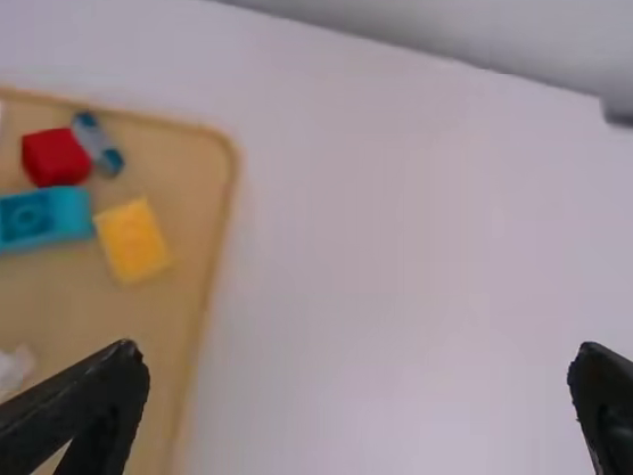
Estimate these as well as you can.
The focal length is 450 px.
left or right to line up w/ the yellow block @ <133, 239>?
Left.
left or right to line up w/ the blue block @ <35, 219>?
Left.
How far into the scene is the blue block @ <35, 219>, counting from the camera?
Approx. 10.7 in.
Estimate how far from the lens the yellow block @ <133, 239> is.
Approx. 11.0 in.
